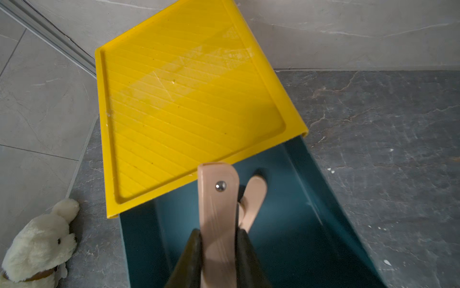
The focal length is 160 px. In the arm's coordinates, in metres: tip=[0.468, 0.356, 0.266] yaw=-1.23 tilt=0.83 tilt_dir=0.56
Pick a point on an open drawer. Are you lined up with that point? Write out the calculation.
Open drawer: pixel (311, 212)
Where the gripper would land if lowered vertically: (222, 236)
Error right in the image: about 0.073 m
Error up in the image: about 0.011 m
Image right, in the arm's axes = (cos(yaw), sin(yaw)) = (cos(-1.23), sin(-1.23)) = (0.334, -0.942)
Image up, in the arm's axes = (-sin(yaw), cos(yaw)) = (0.942, 0.334)
Move = error right * image right + error up * image up = 0.073 * (0.334, -0.942) + 0.011 * (0.942, 0.334) = (0.035, -0.065) m
Target = tip + move = (0.468, 0.356) + (0.035, -0.065) = (0.503, 0.291) m
Length of the move = sqrt(0.035^2 + (-0.065)^2) = 0.074 m
Lined up (within 0.02 m)? 0.074 >= 0.02, so no
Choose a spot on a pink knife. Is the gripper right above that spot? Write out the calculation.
Pink knife: pixel (216, 199)
Where the gripper would land if lowered vertically: (222, 236)
Error right in the image: about 0.001 m
Error up in the image: about 0.019 m
Image right, in the arm's axes = (cos(yaw), sin(yaw)) = (cos(-1.23), sin(-1.23)) = (0.334, -0.942)
Image up, in the arm's axes = (-sin(yaw), cos(yaw)) = (0.942, 0.334)
Move = error right * image right + error up * image up = 0.001 * (0.334, -0.942) + 0.019 * (0.942, 0.334) = (0.018, 0.005) m
Target = tip + move = (0.468, 0.356) + (0.018, 0.005) = (0.486, 0.361) m
Length of the move = sqrt(0.018^2 + 0.005^2) = 0.019 m
Lined up (within 0.02 m)? 0.019 < 0.02, so yes
